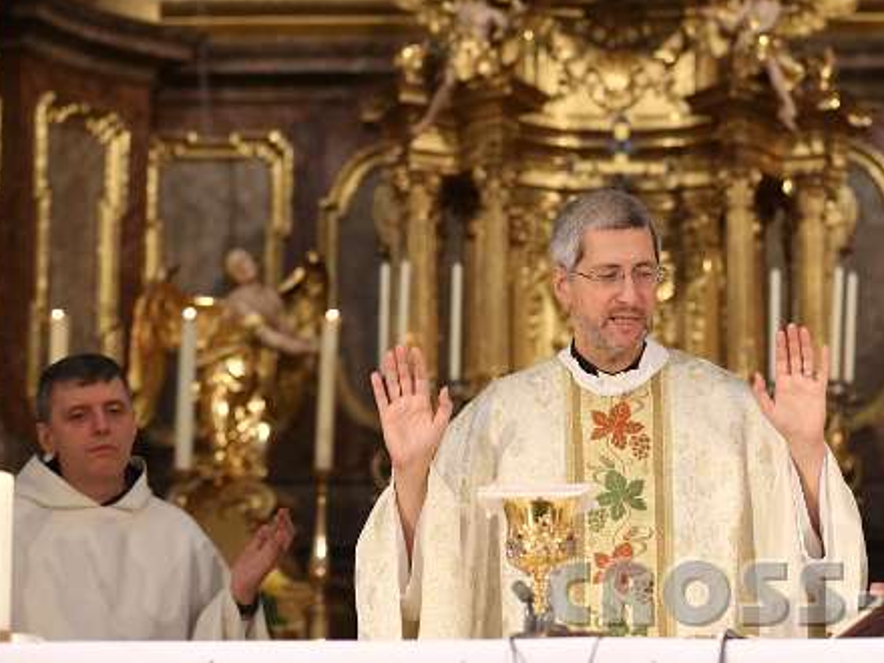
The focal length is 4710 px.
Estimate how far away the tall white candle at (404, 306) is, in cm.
1639.7
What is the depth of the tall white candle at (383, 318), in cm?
1651.7
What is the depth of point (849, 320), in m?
15.799
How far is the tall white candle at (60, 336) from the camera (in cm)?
1494.7
